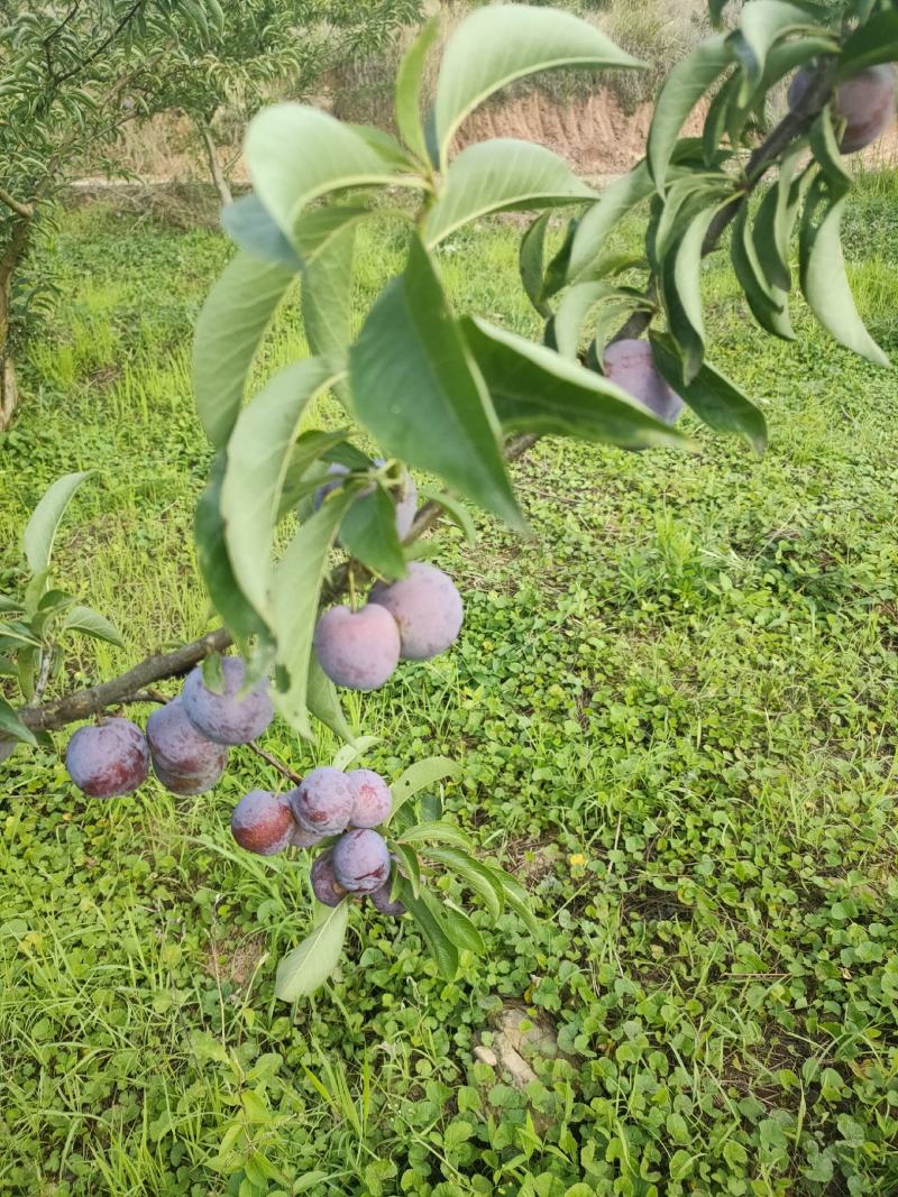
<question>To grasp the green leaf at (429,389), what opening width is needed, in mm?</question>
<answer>It's about 40 mm across.</answer>
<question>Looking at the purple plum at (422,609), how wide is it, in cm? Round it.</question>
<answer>Around 4 cm across.</answer>
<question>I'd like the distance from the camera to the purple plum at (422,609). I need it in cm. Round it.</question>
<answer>52 cm from the camera.</answer>
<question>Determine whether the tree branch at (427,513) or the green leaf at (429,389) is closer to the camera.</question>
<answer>Pretty sure it's the green leaf.</answer>
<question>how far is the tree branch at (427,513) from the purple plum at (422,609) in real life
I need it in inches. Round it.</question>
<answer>Estimated: 2 in.</answer>
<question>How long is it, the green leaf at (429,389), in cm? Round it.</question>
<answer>Around 9 cm long.</answer>
